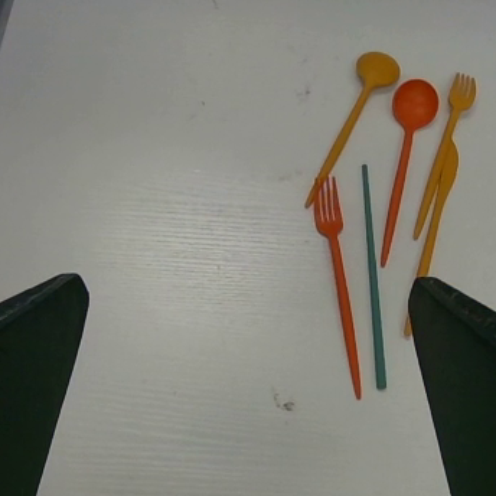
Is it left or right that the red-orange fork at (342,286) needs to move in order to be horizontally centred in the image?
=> left
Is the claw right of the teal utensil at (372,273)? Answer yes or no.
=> no
